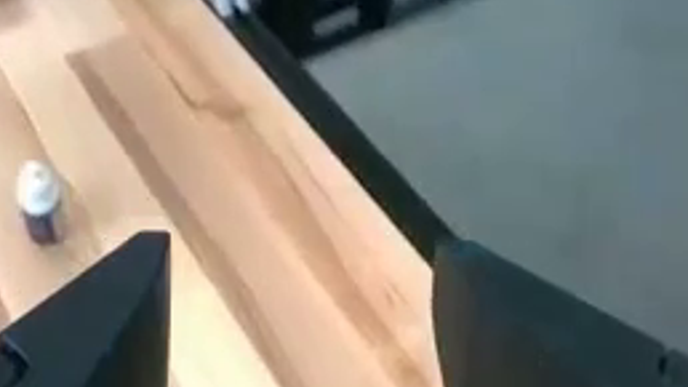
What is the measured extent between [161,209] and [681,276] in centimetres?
117.2

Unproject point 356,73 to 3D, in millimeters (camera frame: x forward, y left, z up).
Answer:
(1623, -18, 226)

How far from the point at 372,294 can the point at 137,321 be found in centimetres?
33.4

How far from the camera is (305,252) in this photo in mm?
418

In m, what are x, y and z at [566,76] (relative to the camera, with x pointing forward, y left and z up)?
(1.676, -0.414, 0.224)

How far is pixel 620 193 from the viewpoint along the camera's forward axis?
151.0 centimetres

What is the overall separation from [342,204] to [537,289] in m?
0.347

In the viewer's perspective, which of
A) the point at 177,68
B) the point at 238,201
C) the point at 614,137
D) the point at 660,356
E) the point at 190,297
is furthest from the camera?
the point at 614,137

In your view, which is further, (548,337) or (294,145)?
(294,145)

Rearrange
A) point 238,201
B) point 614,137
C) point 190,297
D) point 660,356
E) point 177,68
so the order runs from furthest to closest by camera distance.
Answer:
point 614,137
point 177,68
point 238,201
point 190,297
point 660,356

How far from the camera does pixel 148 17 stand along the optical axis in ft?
1.656

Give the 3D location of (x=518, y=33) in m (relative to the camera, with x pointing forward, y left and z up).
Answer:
(1.740, -0.339, 0.319)

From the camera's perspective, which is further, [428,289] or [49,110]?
[49,110]

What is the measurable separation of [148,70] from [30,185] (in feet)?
0.412

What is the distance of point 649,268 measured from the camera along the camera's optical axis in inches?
56.03

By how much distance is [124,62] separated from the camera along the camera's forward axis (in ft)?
1.574

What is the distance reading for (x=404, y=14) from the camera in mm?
1738

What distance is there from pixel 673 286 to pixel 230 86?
1105mm

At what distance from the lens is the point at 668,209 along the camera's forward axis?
59.09 inches

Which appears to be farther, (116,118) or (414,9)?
(414,9)

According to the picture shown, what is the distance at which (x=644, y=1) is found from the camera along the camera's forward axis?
6.034ft

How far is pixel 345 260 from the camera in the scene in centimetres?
41.9
